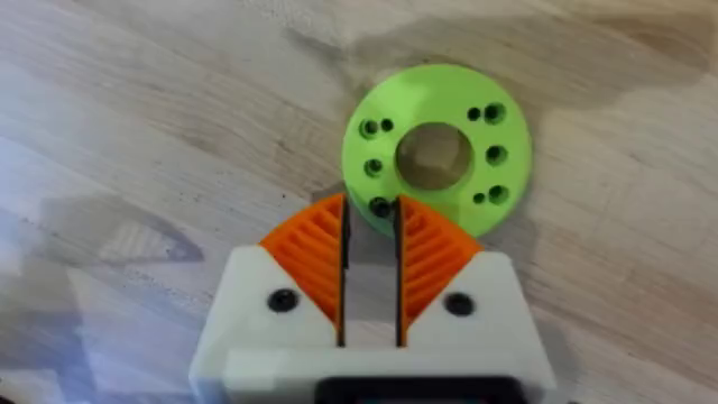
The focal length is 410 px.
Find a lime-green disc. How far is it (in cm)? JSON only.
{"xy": [449, 94], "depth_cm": 19.0}
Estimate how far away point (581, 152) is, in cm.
20.8
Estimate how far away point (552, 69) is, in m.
0.201
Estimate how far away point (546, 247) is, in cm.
22.1
